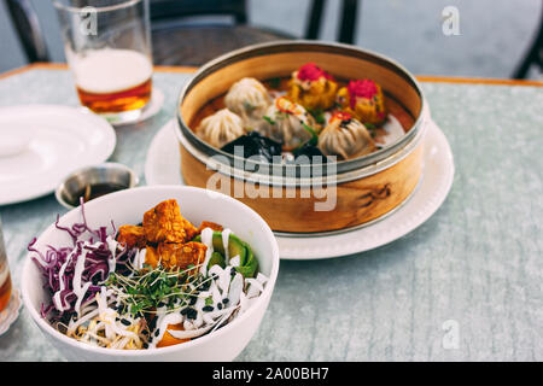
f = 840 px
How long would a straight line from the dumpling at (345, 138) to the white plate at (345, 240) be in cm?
About 12.4 cm.

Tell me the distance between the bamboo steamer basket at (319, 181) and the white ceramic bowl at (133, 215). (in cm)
About 14.2 cm.

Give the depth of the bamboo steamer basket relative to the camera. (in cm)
About 64.0 cm.

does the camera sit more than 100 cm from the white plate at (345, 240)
No.

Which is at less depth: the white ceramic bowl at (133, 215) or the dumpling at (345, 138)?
The white ceramic bowl.

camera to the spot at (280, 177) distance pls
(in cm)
About 64.0 cm.

